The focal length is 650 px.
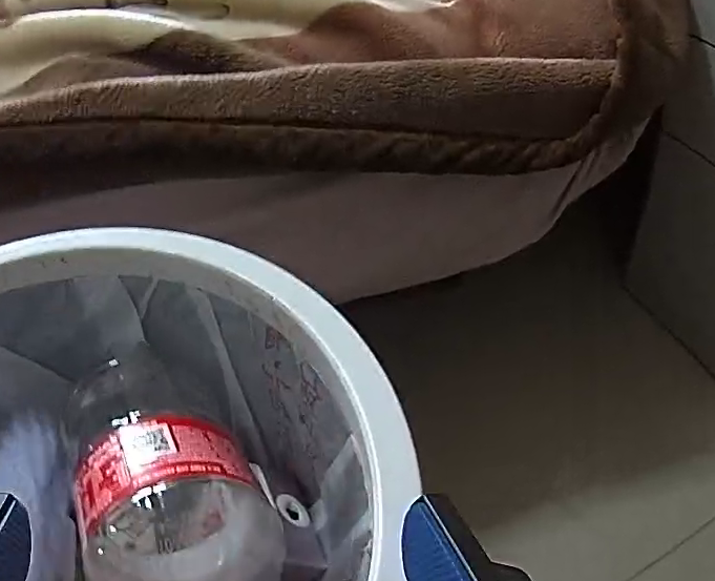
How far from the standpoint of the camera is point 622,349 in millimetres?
851

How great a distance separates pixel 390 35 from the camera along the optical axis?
552mm

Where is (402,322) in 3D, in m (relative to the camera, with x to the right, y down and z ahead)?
(0.063, 0.042, 0.895)

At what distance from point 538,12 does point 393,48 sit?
0.533 ft

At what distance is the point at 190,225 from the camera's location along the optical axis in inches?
18.84

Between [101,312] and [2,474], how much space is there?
0.252ft

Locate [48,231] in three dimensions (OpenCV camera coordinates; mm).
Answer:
(-225, -47, 439)

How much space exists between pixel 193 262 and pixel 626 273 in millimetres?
824

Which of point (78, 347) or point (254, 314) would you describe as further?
point (78, 347)

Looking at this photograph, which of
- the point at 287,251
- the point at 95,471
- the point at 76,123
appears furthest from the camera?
the point at 287,251

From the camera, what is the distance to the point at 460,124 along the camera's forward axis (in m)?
0.512

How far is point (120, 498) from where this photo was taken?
0.535ft

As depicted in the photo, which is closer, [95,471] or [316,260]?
[95,471]

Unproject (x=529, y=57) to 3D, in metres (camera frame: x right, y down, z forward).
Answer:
(0.168, -0.215, 0.564)

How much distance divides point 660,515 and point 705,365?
0.797 ft

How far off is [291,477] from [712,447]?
2.260 feet

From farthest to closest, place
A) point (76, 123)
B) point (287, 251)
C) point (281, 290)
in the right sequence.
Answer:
point (287, 251) → point (76, 123) → point (281, 290)

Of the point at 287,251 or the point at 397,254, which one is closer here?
the point at 287,251

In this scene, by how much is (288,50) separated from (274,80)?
90 mm

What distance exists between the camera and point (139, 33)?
0.521 meters

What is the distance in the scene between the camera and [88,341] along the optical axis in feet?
0.824

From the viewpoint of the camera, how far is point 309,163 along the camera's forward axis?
47.9 cm

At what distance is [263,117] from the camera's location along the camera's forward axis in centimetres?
46.2
